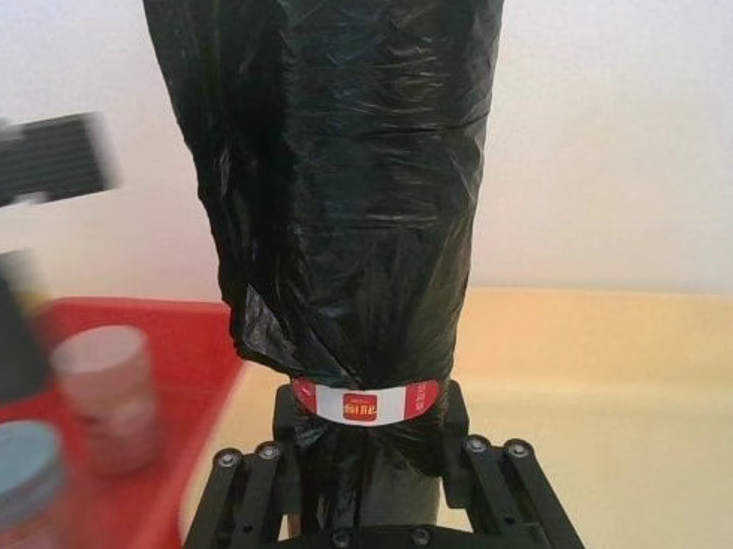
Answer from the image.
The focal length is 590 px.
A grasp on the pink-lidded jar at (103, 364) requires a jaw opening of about 5 centimeters.
